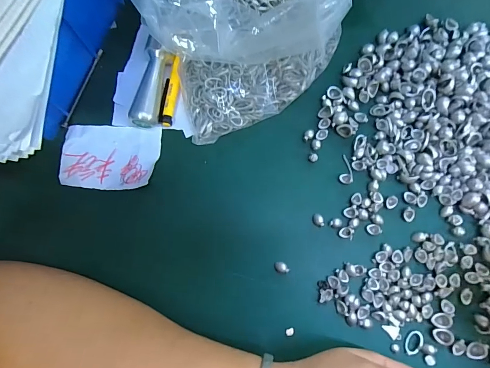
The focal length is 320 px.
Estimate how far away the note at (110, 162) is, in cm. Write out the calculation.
Opposite edges: (60, 155), (159, 159)
Physical size: about 7.7 cm
Size in the image = sqrt((159 - 60)^2 + (159 - 155)^2) = 99 px
Distance from the camera = focal length * physical size / size in the image = 320 * 7.7 / 99 = 24.9 cm
